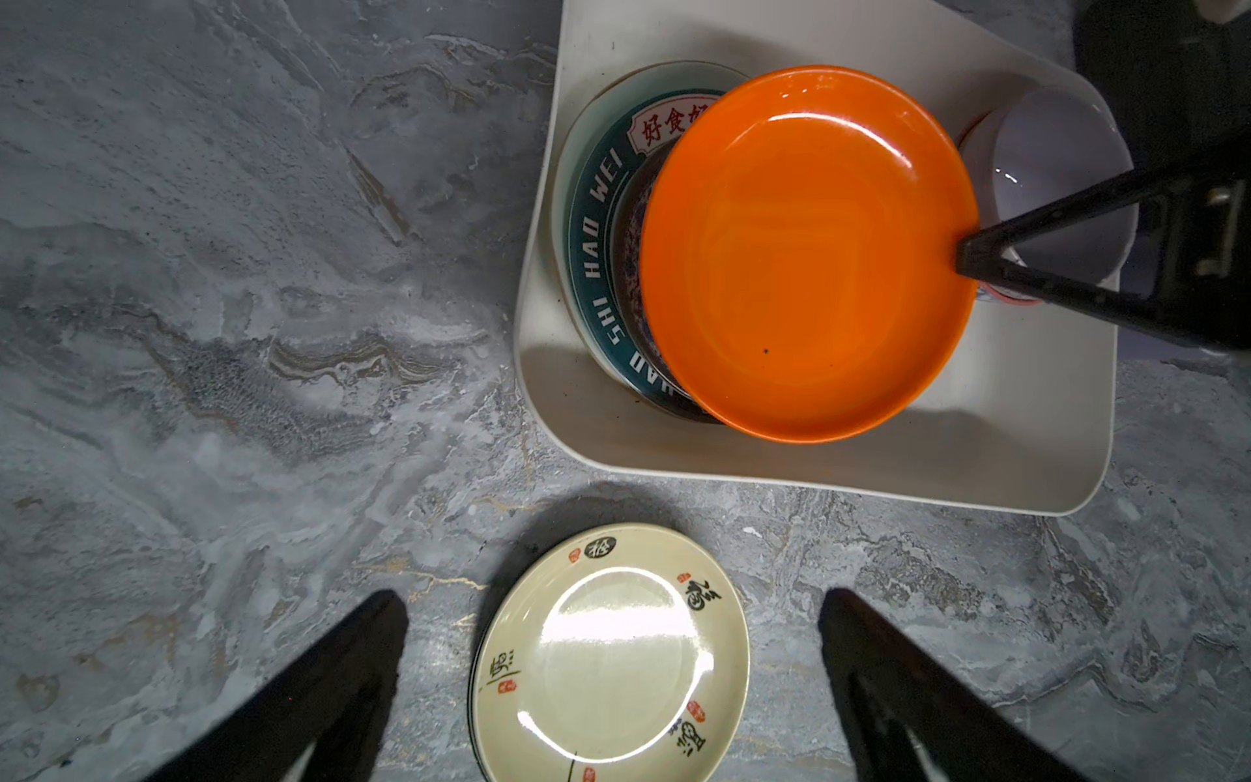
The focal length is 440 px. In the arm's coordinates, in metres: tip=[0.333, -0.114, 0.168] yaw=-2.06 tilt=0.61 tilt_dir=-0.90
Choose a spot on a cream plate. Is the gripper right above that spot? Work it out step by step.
Cream plate: pixel (610, 666)
Where the gripper would land: (535, 489)
Offset right in the picture ≈ 0.045 m
Offset up in the picture ≈ -0.099 m
Picture right, in the arm's axes = (cos(yaw), sin(yaw)) = (cos(-2.06), sin(-2.06)) = (-0.470, -0.883)
Picture up, in the arm's axes = (-sin(yaw), cos(yaw)) = (0.883, -0.470)
Move = offset right · picture right + offset up · picture up = 0.045 · (-0.470, -0.883) + (-0.099) · (0.883, -0.470) = (-0.109, 0.007) m
New position = tip + move = (0.333, -0.114) + (-0.109, 0.007) = (0.224, -0.107) m
Distance to move = √((-0.109)² + 0.007²) = 0.109 m
Lined up (within 0.02 m)? 0.109 ≥ 0.02, so no
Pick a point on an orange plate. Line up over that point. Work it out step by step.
Orange plate: pixel (814, 207)
Where the gripper would land: (535, 489)
Offset right in the picture ≈ 0.120 m
Offset up in the picture ≈ 0.130 m
Picture right, in the arm's axes = (cos(yaw), sin(yaw)) = (cos(-2.06), sin(-2.06)) = (-0.470, -0.883)
Picture up, in the arm's axes = (-sin(yaw), cos(yaw)) = (0.883, -0.470)
Move = offset right · picture right + offset up · picture up = 0.120 · (-0.470, -0.883) + 0.130 · (0.883, -0.470) = (0.058, -0.167) m
New position = tip + move = (0.333, -0.114) + (0.058, -0.167) = (0.391, -0.281) m
Distance to move = √(0.058² + (-0.167)²) = 0.177 m
Lined up before the move (within 0.02 m)? 0.177 ≥ 0.02, so no
